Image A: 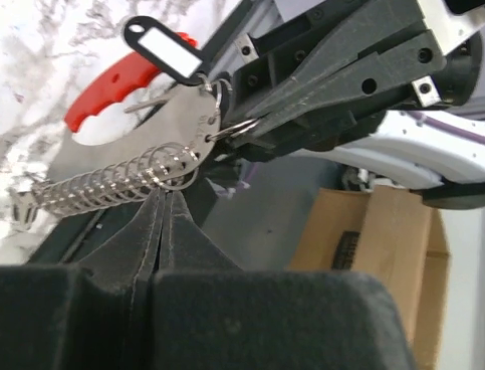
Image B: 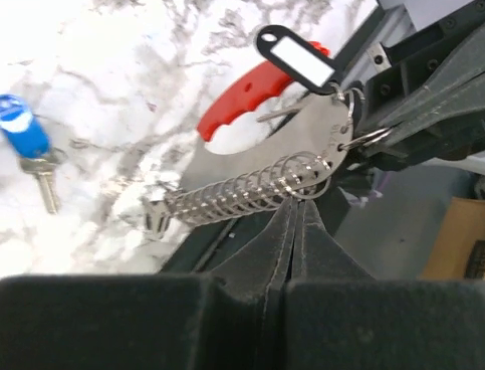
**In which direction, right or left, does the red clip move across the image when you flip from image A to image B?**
right

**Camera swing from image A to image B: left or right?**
left

